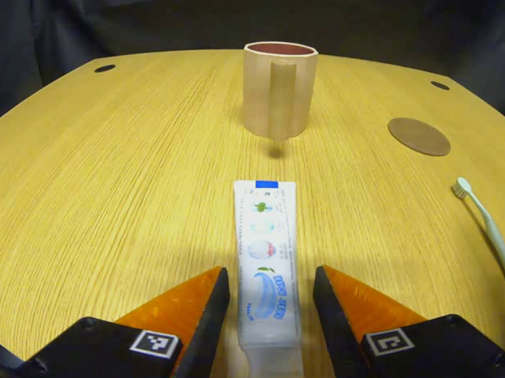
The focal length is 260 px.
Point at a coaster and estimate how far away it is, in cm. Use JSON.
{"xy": [417, 135], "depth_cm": 28.9}
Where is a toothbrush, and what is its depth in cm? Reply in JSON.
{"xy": [460, 188], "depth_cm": 20.1}
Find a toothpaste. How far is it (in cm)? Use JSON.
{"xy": [266, 197], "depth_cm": 18.9}
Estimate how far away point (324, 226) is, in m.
0.178
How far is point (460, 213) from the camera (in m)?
0.190
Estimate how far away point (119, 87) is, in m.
0.365
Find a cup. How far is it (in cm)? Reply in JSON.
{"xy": [280, 62], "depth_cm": 18.2}
